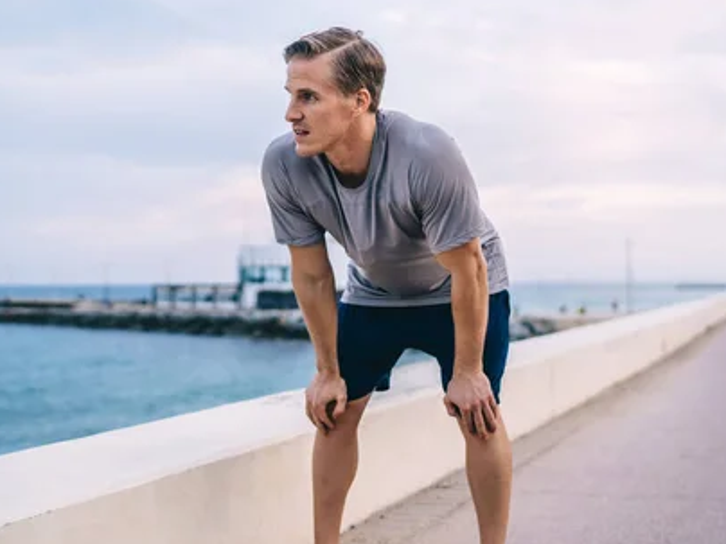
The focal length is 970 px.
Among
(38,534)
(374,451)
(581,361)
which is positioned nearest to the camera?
(38,534)

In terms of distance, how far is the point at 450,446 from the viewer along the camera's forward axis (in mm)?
4842

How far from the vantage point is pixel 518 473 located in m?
5.06

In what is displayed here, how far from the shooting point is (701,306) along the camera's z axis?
1985 centimetres

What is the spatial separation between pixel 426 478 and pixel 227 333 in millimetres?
58695

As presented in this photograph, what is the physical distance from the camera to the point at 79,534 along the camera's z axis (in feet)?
7.62

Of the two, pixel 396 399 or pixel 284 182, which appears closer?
pixel 284 182

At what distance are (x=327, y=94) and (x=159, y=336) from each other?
63666 mm

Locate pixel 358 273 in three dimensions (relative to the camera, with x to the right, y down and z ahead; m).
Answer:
(-0.01, 0.01, 3.11)

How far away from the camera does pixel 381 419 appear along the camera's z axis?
13.1 ft

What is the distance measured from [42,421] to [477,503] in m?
27.5

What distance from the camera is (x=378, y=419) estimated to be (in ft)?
13.0

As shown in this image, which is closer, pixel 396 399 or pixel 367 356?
pixel 367 356

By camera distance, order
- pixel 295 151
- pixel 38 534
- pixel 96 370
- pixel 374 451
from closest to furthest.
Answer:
pixel 38 534
pixel 295 151
pixel 374 451
pixel 96 370

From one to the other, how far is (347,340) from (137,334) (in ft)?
216

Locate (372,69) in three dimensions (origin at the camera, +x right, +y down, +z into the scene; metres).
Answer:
(0.03, -0.55, 2.61)

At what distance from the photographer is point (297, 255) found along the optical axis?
2819 millimetres

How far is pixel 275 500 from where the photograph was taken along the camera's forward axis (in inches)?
126

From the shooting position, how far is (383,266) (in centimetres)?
284

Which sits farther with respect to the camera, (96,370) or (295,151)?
(96,370)

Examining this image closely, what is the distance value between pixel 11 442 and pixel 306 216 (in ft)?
77.6

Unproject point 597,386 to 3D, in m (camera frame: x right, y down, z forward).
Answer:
(2.05, 1.01, 8.53)

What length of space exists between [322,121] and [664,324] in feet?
36.8
